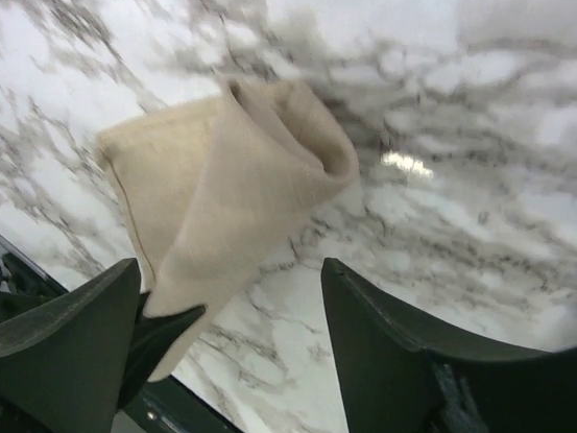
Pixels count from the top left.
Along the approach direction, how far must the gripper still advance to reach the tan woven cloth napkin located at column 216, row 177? approx. 48 mm
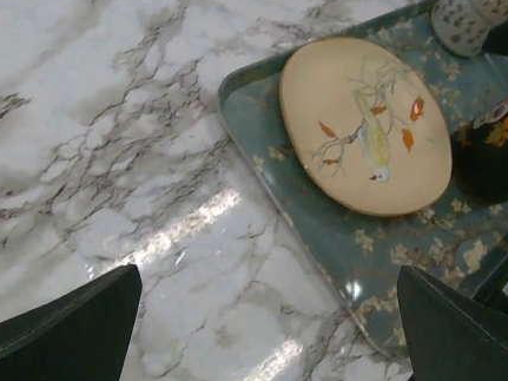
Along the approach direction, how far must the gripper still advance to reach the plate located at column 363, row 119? approx. 306 mm
